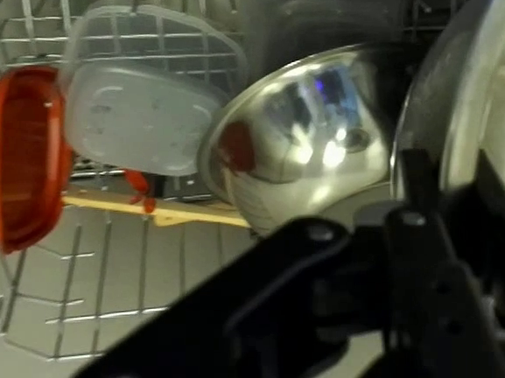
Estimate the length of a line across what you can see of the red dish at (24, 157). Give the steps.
Physical span ≈ 16.2 cm
Edges: (23, 248), (31, 66)
Span in pixels = sqrt((31 - 23)^2 + (248 - 66)^2) = 182 px
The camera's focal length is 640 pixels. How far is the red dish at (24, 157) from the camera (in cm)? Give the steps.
Depth = focal length * physical span / span in pixels = 640 * 16.2 / 182 = 57.0 cm
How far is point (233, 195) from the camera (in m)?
0.622
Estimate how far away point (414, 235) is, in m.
0.122
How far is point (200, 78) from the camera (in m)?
0.591
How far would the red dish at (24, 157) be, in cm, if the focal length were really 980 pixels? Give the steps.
Depth = focal length * physical span / span in pixels = 980 * 16.2 / 182 = 87.2 cm
